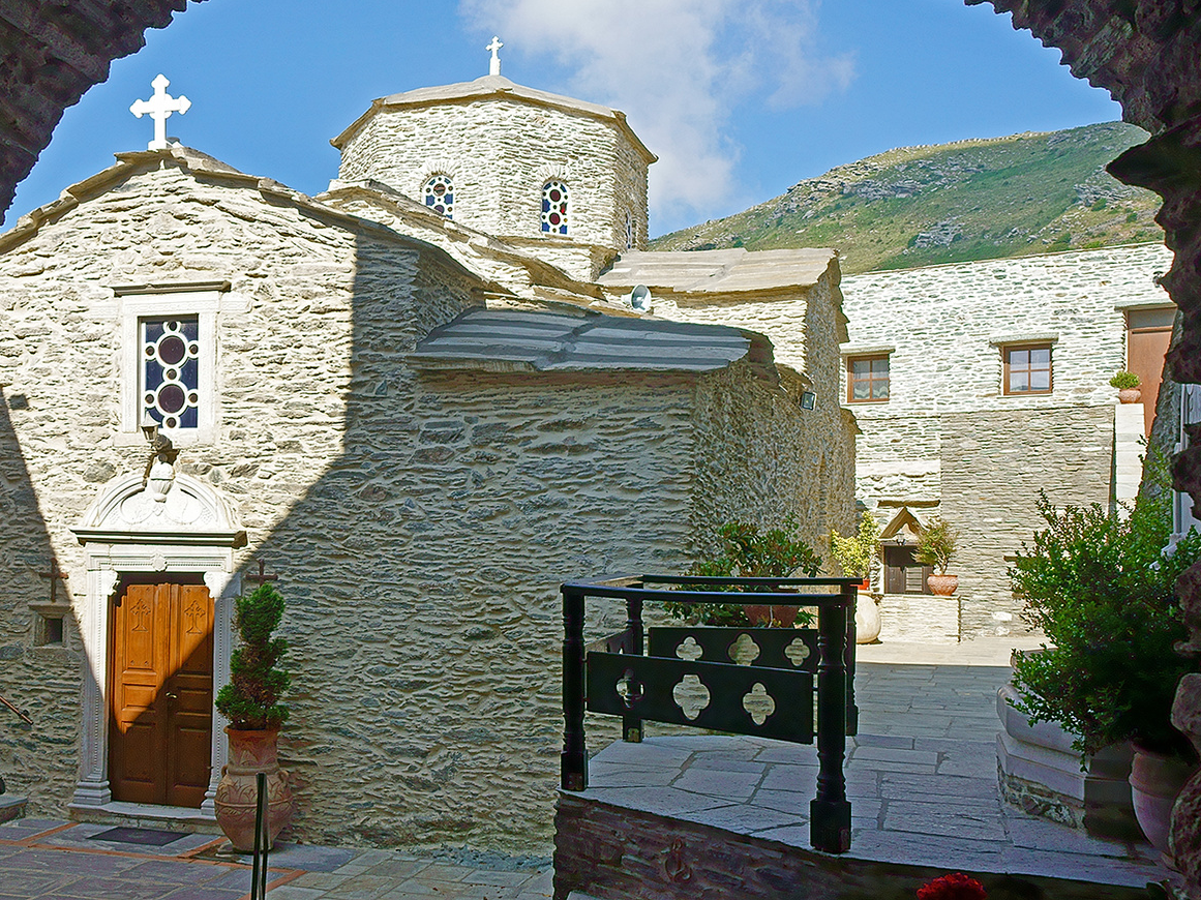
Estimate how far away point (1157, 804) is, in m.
3.338
